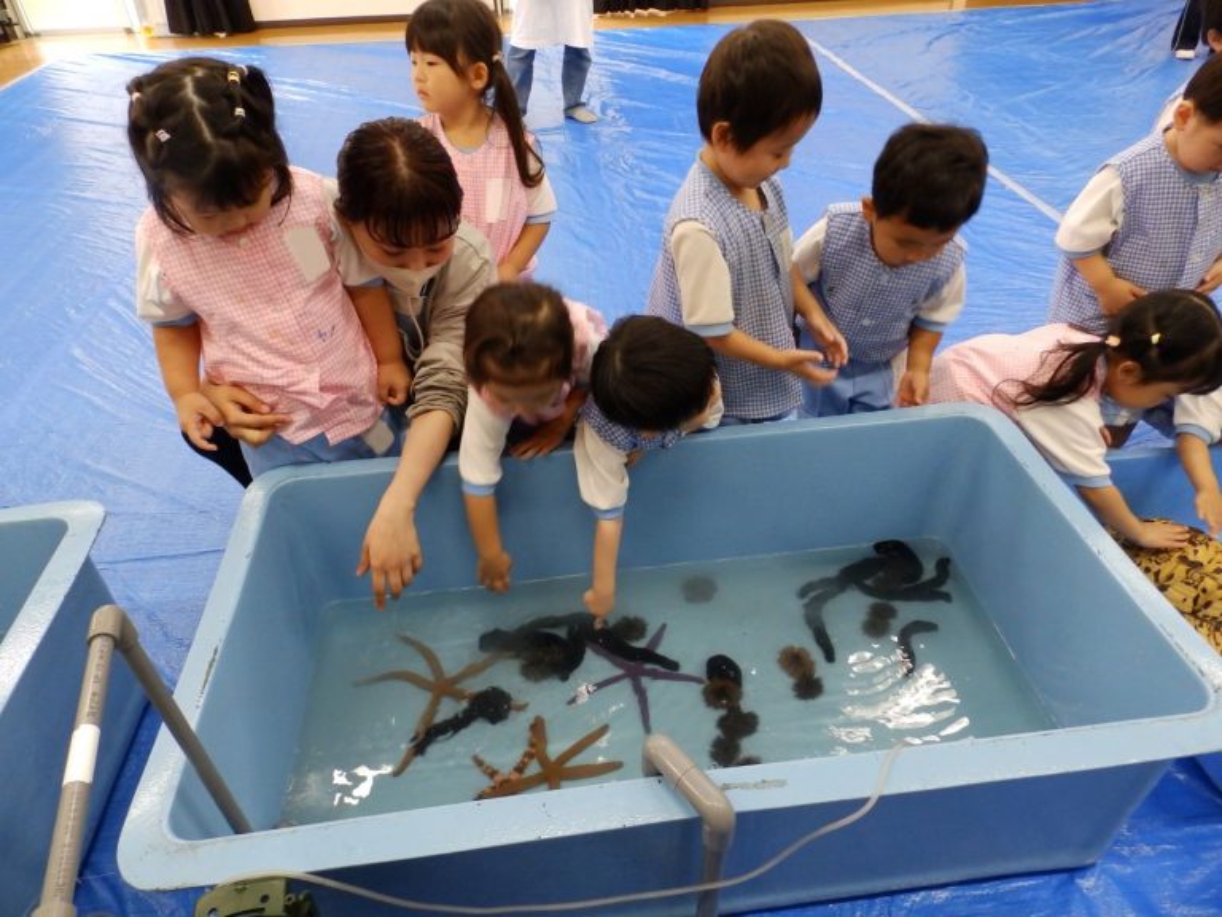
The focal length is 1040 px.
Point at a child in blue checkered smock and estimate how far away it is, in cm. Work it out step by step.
Pixel: (748, 226)
Edges: (748, 26), (748, 421)
Apparent size = 421 - 26 = 395 px
Real size ≈ 59.3 cm
Depth = focal length · real size / apparent size = 1040 · 59.3 / 395 = 156.1 cm
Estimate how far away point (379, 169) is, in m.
1.38
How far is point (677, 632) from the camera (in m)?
1.76
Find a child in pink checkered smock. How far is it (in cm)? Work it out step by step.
Pixel: (252, 274)
Edges: (163, 64), (331, 459)
Apparent size = √((331 - 163)² + (459 - 64)²) = 429 px
Real size ≈ 60.1 cm
Depth = focal length · real size / apparent size = 1040 · 60.1 / 429 = 145.7 cm
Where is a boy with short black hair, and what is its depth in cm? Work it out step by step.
Pixel: (893, 268)
Edges: (848, 411), (941, 124)
Apparent size = √((941 - 848)² + (411 - 124)²) = 302 px
Real size ≈ 49.3 cm
Depth = focal length · real size / apparent size = 1040 · 49.3 / 302 = 169.8 cm
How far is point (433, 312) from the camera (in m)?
1.64
